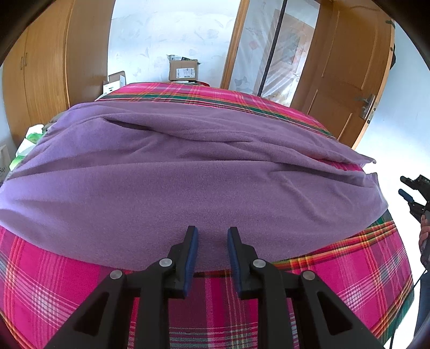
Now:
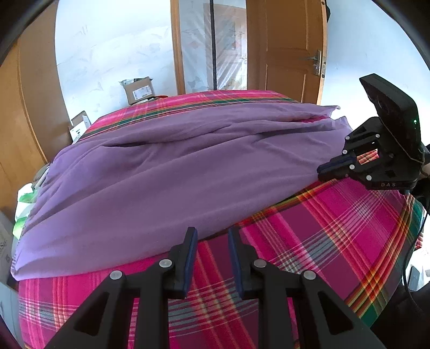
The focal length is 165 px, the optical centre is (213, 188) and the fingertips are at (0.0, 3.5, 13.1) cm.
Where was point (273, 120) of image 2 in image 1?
[302, 153]
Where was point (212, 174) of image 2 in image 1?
[205, 197]
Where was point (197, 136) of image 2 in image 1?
[208, 141]
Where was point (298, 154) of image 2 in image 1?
[315, 205]
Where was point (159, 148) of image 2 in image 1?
[160, 140]
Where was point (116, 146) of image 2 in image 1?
[114, 123]
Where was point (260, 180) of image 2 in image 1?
[258, 224]
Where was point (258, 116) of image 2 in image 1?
[289, 141]
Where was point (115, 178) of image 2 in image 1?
[104, 158]
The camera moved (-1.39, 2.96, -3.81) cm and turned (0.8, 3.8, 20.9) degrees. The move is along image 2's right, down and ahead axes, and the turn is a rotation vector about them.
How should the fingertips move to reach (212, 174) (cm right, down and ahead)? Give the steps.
Same point in image 1: (205, 197)
Lens distortion: small
Corrected for the turn = (205, 197) rotated by (-0.8, -3.8, -20.9) degrees = (198, 204)
Disparity in y = 204 − 174 = 30 px
Pixels from centre = 204 − 188 = 16 px
Depth = (focal length × move down − pixels from centre × move ahead) ÷ disparity = (165 × 2.96 − 16 × (-3.81)) ÷ 30 = (488.4 − (-60.96)) ÷ 30 = 549.36 ÷ 30 = 18.3 cm
Right of the camera = (x − centre x) × depth ÷ focal length = (212 − 213) × 18.3 ÷ 165 = -0.1 cm
Down from the camera = (y − centre y) × depth ÷ focal length = (174 − 188) × 18.3 ÷ 165 = -1.6 cm
Offset = (right, down, depth) − fingertips = (-0.1, -1.6, 18.3) − (0.0, 3.5, 13.1) = (-0.1, -5.1, 5.2) cm
Between the fingers? no
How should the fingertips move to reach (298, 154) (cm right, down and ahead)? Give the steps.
Same point in image 1: (315, 205)
Lens distortion: too large to triangulate
Depth by eye ≈ 21.6 cm
Right of the camera ≈ 12.6 cm
Down from the camera ≈ -5.0 cm
Offset = (right, down, depth) − fingertips = (12.6, -5.0, 21.6) − (0.0, 3.5, 13.1) = (12.6, -8.5, 8.5) cm
Between the fingers? no
